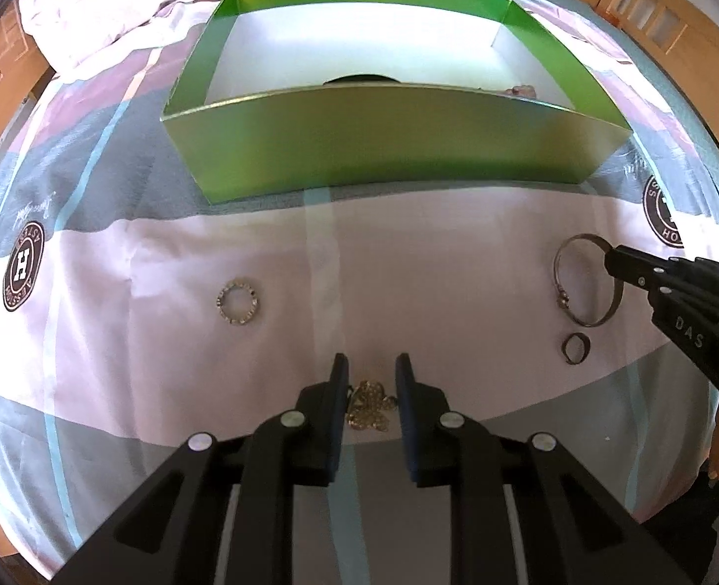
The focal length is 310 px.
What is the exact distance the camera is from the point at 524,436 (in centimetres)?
13.4

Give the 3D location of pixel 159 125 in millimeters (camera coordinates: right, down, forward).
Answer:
(-161, -131, 176)

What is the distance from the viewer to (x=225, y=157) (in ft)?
0.413

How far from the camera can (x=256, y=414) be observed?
13.0 centimetres

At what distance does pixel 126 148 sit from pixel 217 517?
0.254m

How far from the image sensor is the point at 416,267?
0.156m

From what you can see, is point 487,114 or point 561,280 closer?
point 487,114

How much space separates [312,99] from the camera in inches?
4.06

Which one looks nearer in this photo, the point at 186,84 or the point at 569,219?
the point at 186,84

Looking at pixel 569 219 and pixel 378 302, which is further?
pixel 569 219

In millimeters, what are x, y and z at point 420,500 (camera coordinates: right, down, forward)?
(29, 103, 123)

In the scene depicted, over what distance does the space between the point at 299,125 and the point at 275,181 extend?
43 millimetres

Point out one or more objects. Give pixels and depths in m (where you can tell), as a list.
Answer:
- beaded ring [237, 302]
- small dark ring [574, 347]
- bunched gold chain [370, 406]
- green box [384, 138]: 0.133 m

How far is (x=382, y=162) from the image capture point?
0.497ft

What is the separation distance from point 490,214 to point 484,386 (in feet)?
0.330

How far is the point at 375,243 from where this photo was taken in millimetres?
158

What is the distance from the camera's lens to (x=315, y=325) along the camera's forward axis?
144 mm

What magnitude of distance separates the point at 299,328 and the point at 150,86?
0.934 feet
